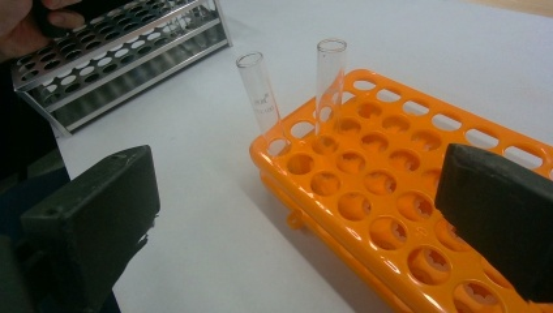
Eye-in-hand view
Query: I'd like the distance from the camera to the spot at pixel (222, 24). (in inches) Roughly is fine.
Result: Looks like 15 in.
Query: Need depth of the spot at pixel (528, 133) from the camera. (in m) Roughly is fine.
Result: The camera is 0.22 m from the spot at pixel (528, 133).
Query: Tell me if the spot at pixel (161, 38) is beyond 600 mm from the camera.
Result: No.
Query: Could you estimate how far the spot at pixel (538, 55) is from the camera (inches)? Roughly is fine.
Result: It's 11 in away.
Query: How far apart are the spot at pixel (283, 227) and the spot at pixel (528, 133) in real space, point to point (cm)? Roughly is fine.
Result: Estimated: 21 cm.
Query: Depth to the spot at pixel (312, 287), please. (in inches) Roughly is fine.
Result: Its depth is about 7 in.
